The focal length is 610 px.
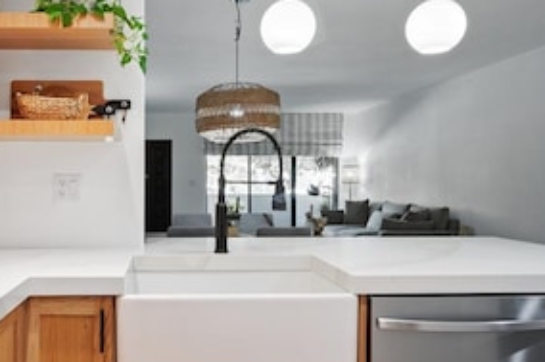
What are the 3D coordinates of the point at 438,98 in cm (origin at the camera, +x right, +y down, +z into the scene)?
(215, -108, 839)

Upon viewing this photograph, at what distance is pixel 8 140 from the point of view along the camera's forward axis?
7.63ft

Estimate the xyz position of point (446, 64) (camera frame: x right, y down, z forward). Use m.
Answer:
(1.90, -1.30, 7.10)

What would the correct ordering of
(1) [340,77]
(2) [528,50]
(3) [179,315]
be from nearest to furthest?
(3) [179,315] → (2) [528,50] → (1) [340,77]

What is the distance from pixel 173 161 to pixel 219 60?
186 inches

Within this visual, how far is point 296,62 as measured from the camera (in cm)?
674

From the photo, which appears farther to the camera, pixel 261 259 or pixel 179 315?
pixel 261 259

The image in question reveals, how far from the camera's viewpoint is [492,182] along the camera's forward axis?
23.1 ft

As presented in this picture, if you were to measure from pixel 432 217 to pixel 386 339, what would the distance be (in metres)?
6.05

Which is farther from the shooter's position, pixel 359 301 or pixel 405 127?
pixel 405 127

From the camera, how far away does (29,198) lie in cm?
238

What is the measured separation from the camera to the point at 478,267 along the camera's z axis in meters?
2.02

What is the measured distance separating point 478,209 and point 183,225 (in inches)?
139

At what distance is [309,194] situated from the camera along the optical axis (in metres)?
11.8

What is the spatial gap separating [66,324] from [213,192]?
381 inches

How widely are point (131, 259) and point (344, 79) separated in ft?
20.2

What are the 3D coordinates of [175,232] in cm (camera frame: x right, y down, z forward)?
(-100, 53, 604)

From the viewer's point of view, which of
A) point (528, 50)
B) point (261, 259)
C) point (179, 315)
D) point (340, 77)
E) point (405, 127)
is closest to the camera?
point (179, 315)

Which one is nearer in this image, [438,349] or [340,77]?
[438,349]

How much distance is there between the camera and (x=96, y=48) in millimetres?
2410

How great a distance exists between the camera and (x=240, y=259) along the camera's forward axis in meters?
2.27

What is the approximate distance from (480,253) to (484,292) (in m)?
0.57

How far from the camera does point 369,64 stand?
6.88 meters
